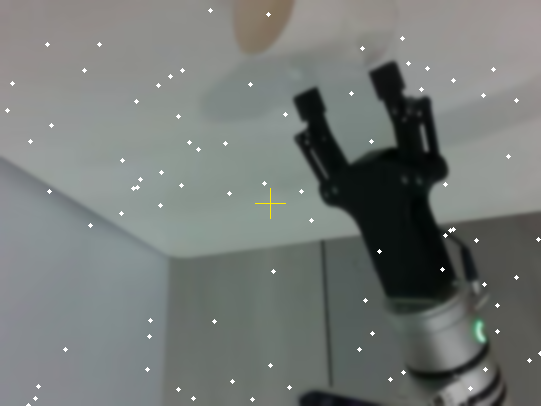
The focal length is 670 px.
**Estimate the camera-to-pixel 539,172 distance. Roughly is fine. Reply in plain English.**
Approximately 78 centimeters.

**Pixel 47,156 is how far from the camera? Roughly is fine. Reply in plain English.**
It's about 73 centimeters away.

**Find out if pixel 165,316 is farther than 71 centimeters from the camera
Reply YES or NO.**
YES

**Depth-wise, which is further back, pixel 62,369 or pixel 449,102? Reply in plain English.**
The farther one is pixel 62,369.

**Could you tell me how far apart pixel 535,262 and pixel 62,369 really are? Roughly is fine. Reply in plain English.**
approx 149 centimeters

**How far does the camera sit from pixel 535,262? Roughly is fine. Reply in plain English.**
I'd estimate 190 centimeters.

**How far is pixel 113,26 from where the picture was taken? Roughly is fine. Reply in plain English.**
Roughly 53 centimeters from the viewpoint.

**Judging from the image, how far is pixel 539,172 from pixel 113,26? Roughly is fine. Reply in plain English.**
I get 51 centimeters.

